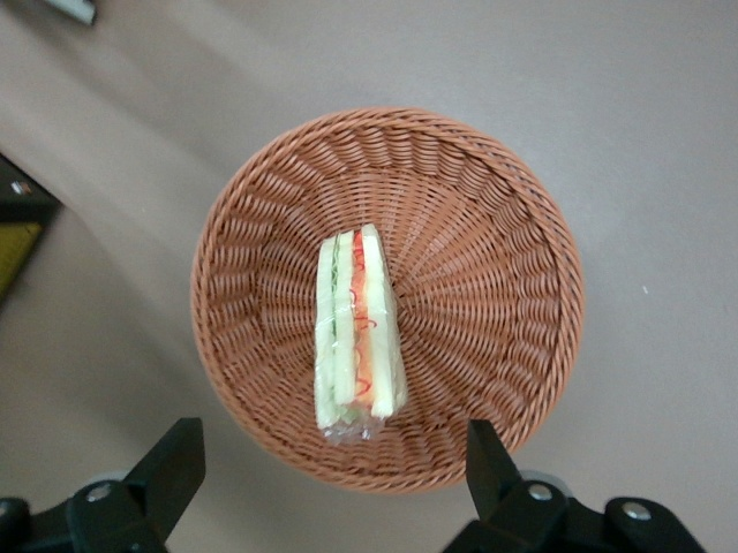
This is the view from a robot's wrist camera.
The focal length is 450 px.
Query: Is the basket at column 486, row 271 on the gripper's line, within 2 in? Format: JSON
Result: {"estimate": false}
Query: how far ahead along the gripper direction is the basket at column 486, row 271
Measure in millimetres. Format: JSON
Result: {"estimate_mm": 199}
